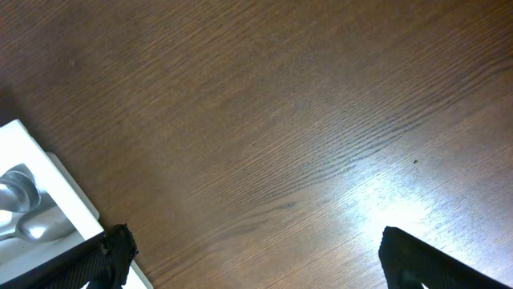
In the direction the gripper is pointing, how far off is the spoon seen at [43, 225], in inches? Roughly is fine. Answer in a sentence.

The approach depth from the fingertips to the spoon seen at [43, 225] is about 5 inches.

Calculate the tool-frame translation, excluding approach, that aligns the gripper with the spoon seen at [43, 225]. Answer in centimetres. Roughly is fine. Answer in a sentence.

To line the gripper up with the spoon seen at [43, 225] in its own frame, it should move 20 centimetres to the left and 10 centimetres down.

